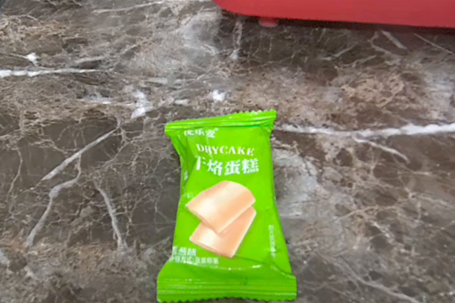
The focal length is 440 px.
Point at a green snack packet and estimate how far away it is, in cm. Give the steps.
Pixel: (226, 207)
Edges: (223, 116), (226, 297)
Size in the image = √((226 − 223)² + (297 − 116)²) = 181 px
Actual size ≈ 7.8 cm
Depth = focal length × actual size ÷ size in the image = 440 × 7.8 ÷ 181 = 19.0 cm
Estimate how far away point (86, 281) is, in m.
0.188
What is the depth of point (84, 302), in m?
0.183
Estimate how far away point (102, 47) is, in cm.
28.0
